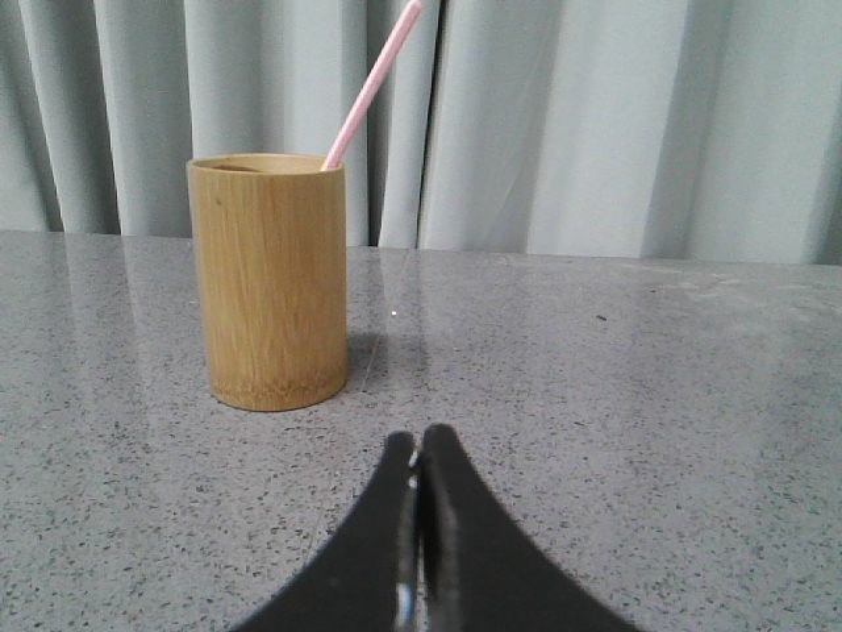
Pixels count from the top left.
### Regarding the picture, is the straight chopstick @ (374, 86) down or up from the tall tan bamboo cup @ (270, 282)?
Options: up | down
up

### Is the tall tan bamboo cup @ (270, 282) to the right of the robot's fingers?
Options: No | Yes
No

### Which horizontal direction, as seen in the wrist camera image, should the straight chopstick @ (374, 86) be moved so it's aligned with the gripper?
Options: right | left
right

